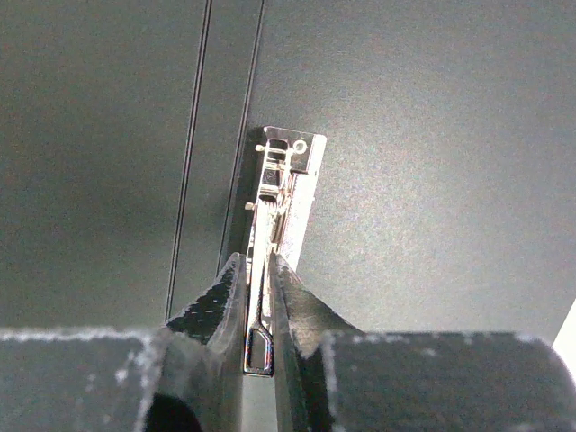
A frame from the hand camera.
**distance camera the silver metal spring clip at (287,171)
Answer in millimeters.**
~214 millimeters

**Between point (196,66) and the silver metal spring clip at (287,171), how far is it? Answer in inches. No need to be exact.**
~3 inches

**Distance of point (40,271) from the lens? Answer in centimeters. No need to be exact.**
~19 centimeters

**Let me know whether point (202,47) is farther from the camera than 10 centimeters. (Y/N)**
Y

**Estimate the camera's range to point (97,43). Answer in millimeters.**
~179 millimeters

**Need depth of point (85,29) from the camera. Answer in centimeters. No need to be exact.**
~17 centimeters

